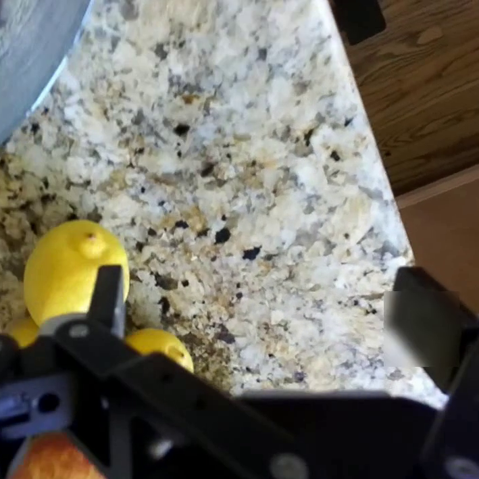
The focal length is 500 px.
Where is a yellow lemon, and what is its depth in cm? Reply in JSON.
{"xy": [78, 247], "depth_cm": 26.7}
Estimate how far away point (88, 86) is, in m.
0.284
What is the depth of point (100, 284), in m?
0.141
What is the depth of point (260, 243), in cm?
31.2
